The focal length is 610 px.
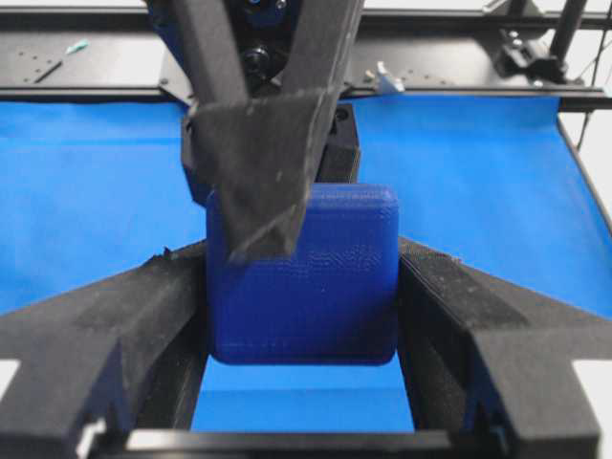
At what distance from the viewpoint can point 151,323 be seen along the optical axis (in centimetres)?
11.2

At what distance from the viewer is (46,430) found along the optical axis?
7.7cm

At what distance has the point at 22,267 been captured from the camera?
494mm

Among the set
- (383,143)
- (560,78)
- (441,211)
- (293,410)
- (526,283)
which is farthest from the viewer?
(560,78)

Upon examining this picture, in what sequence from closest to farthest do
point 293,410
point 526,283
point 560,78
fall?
point 293,410 → point 526,283 → point 560,78

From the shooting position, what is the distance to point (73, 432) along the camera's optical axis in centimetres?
7.8

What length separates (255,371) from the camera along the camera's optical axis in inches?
17.22

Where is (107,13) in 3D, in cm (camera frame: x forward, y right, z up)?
(74.4, -23.0, 25.9)

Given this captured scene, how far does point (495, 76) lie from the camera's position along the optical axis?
0.701m

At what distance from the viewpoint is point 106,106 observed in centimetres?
62.5

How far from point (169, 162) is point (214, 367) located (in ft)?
0.739

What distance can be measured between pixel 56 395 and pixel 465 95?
0.609m

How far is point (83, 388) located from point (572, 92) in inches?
27.09

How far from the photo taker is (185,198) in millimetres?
550

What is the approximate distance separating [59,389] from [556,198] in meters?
0.559

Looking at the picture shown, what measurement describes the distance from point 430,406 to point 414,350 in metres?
0.016

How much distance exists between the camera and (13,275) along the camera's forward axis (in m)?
0.488

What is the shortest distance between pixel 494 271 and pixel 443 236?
5.3 cm

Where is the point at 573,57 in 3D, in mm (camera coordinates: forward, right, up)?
(739, 339, 204)

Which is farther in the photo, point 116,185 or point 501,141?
point 501,141

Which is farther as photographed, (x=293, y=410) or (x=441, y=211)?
(x=441, y=211)

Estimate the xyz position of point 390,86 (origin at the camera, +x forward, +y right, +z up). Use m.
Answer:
(0.632, 0.099, 0.144)

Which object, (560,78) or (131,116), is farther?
(560,78)
